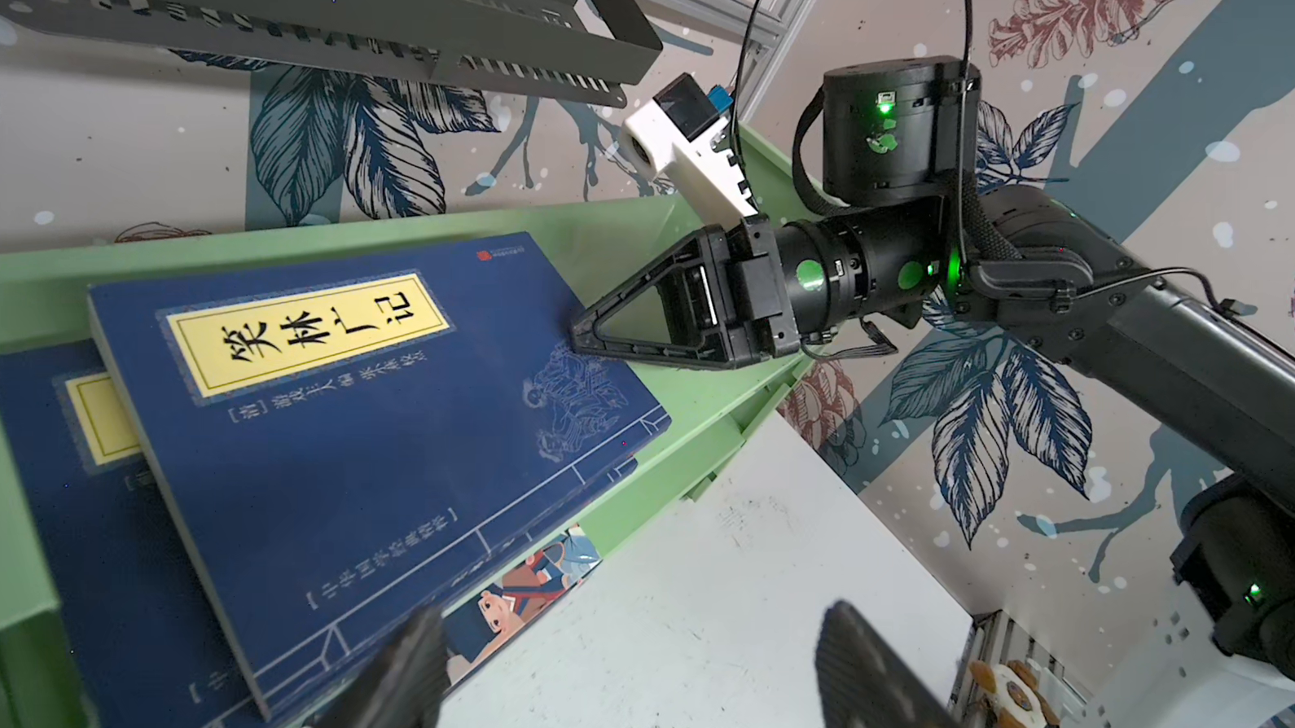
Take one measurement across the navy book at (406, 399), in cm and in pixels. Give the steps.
True size ~ 16.9 cm
Edge pixels: (168, 507), (568, 327)
Size in the image = sqrt((568 - 168)**2 + (507 - 327)**2) = 439 px
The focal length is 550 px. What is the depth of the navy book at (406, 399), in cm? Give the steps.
Distance = focal length * true size / size in the image = 550 * 16.9 / 439 = 21.2 cm
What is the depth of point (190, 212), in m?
0.469
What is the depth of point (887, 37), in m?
0.729
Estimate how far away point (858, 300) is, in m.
0.292
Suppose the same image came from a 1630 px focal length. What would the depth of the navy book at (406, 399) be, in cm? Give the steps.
Distance = focal length * true size / size in the image = 1630 * 16.9 / 439 = 62.7 cm
